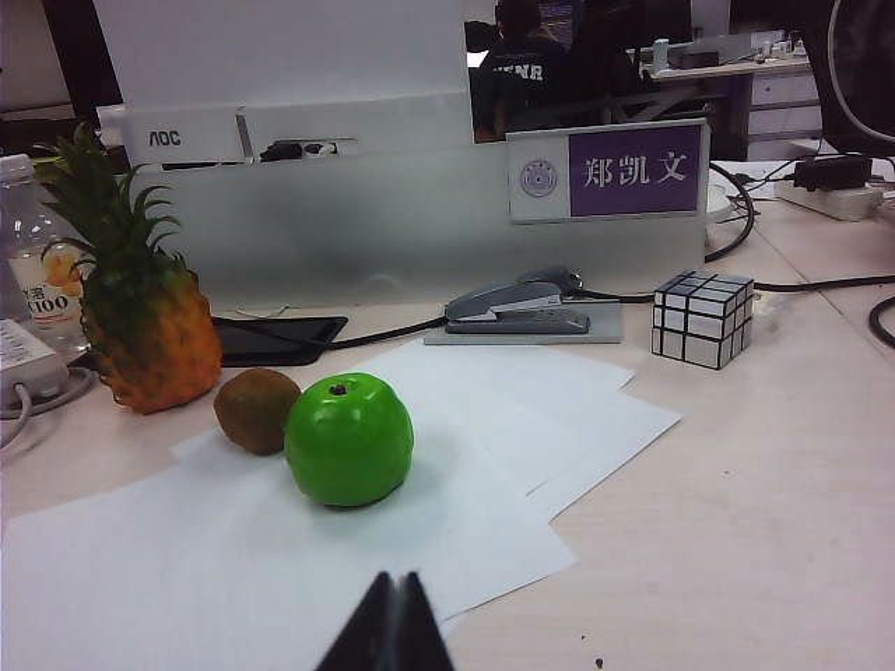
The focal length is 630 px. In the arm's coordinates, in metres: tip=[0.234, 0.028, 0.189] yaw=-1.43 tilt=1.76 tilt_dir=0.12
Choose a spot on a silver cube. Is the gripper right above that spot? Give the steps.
Silver cube: at (702, 316)
Going straight down, the gripper lands: below the image
Error right in the image: about 0.180 m
Error up in the image: about 0.394 m
Image right, in the arm's axes = (cos(yaw), sin(yaw)) = (cos(-1.43), sin(-1.43)) = (0.140, -0.990)
Image up, in the arm's axes = (-sin(yaw), cos(yaw)) = (0.990, 0.140)
Move = error right * image right + error up * image up = 0.180 * (0.140, -0.990) + 0.394 * (0.990, 0.140) = (0.415, -0.123) m
Target = tip + move = (0.234, 0.028) + (0.415, -0.123) = (0.649, -0.095) m
Length of the move = sqrt(0.415^2 + (-0.123)^2) = 0.433 m
Lined up (within 0.02 m)? 0.433 >= 0.02, so no
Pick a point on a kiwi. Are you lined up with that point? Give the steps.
Kiwi: at (256, 408)
Going straight down, the gripper lands: below the image
Error right in the image: about -0.149 m
Error up in the image: about 0.314 m
Image right, in the arm's axes = (cos(yaw), sin(yaw)) = (cos(-1.43), sin(-1.43)) = (0.140, -0.990)
Image up, in the arm's axes = (-sin(yaw), cos(yaw)) = (0.990, 0.140)
Move = error right * image right + error up * image up = -0.149 * (0.140, -0.990) + 0.314 * (0.990, 0.140) = (0.290, 0.191) m
Target = tip + move = (0.234, 0.028) + (0.290, 0.191) = (0.524, 0.219) m
Length of the move = sqrt(0.290^2 + 0.191^2) = 0.347 m
Lined up (within 0.02 m)? 0.347 >= 0.02, so no
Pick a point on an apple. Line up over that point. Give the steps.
Apple: at (350, 438)
Going straight down, the gripper lands: below the image
Error right in the image: about -0.070 m
Error up in the image: about 0.242 m
Image right, in the arm's axes = (cos(yaw), sin(yaw)) = (cos(-1.43), sin(-1.43)) = (0.140, -0.990)
Image up, in the arm's axes = (-sin(yaw), cos(yaw)) = (0.990, 0.140)
Move = error right * image right + error up * image up = -0.070 * (0.140, -0.990) + 0.242 * (0.990, 0.140) = (0.230, 0.103) m
Target = tip + move = (0.234, 0.028) + (0.230, 0.103) = (0.464, 0.131) m
Length of the move = sqrt(0.230^2 + 0.103^2) = 0.252 m
Lined up to begin with (within 0.02 m)? 0.252 >= 0.02, so no
